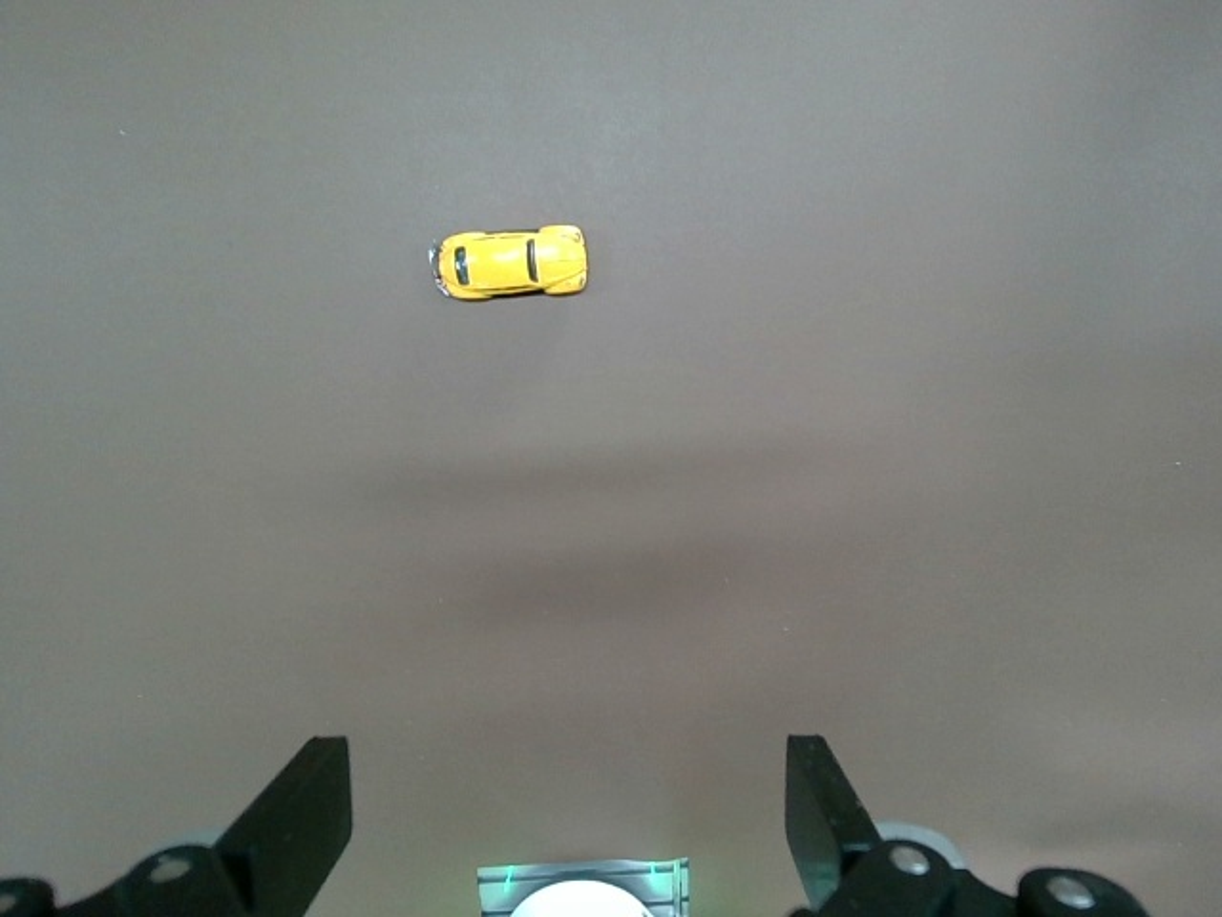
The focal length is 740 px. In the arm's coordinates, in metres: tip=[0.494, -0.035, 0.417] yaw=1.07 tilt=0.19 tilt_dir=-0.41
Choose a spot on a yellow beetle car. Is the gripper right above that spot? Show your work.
Yellow beetle car: pixel (478, 266)
Going straight down, the gripper lands at: (592, 397)
Error right in the image ≈ -0.078 m
Error up in the image ≈ 0.100 m
Image right, in the arm's axes = (cos(yaw), sin(yaw)) = (cos(1.07), sin(1.07)) = (0.480, 0.877)
Image up, in the arm's axes = (-sin(yaw), cos(yaw)) = (-0.877, 0.480)
Move = error right × image right + error up × image up = -0.078 × (0.480, 0.877) + 0.100 × (-0.877, 0.480) = (-0.125, -0.020) m
Target = tip + move = (0.494, -0.035) + (-0.125, -0.020) = (0.369, -0.055) m
Distance to move = √((-0.125)² + (-0.020)²) = 0.127 m
Lined up (within 0.02 m)? 0.127 ≥ 0.02, so no
